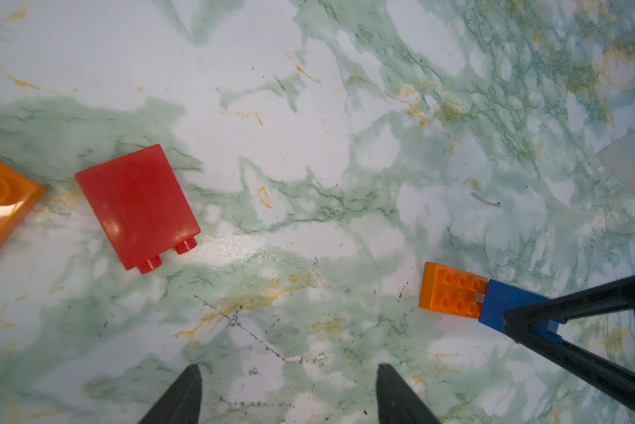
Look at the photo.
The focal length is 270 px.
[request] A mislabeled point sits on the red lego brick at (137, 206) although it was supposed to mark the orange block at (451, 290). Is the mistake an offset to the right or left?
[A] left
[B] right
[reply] A
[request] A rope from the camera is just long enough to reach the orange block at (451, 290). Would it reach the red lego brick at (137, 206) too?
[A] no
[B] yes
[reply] B
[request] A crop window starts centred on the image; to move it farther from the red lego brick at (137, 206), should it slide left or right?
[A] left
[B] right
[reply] B
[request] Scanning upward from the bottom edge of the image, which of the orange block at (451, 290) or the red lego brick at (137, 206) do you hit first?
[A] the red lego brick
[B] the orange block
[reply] B
